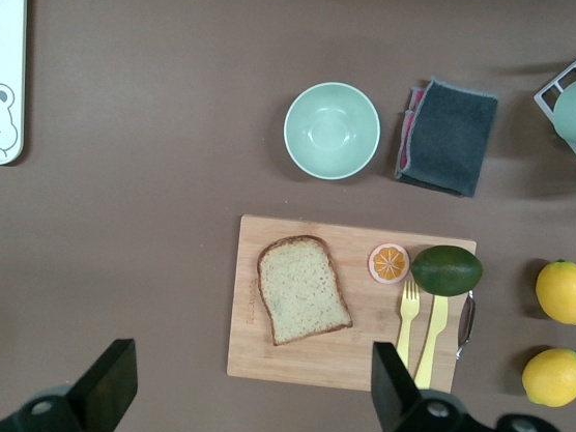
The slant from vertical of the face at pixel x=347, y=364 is 88°.
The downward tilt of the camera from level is 83°.
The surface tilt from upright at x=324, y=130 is 85°.
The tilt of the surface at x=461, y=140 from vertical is 83°.
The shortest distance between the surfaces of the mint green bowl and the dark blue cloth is 37 mm.
